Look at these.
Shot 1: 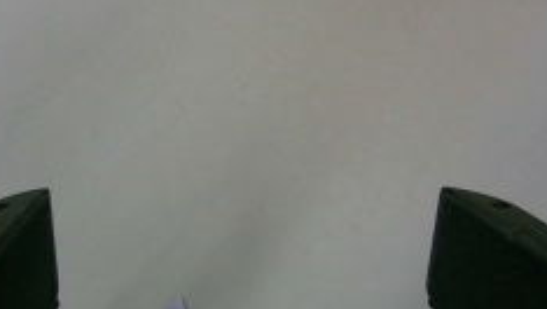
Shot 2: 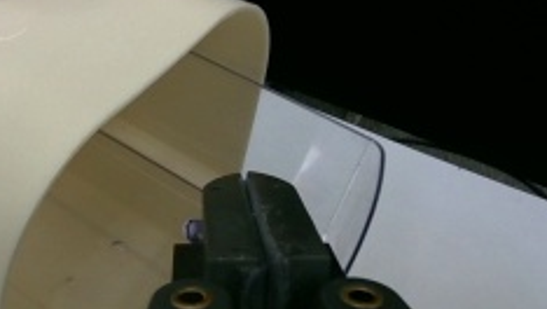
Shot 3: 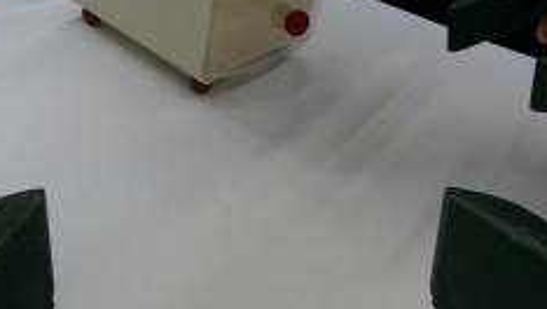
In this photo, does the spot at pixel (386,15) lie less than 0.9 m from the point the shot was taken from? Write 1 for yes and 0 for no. 1
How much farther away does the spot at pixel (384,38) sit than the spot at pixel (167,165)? around 0.205 m
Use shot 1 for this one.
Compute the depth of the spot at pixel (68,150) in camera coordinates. around 0.181 m
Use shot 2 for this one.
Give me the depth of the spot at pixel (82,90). around 0.110 m
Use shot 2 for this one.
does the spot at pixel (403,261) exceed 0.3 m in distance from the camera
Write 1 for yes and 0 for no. 1
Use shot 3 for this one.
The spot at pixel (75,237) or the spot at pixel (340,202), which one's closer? the spot at pixel (75,237)
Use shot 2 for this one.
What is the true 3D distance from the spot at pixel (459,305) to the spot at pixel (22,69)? around 0.310 m
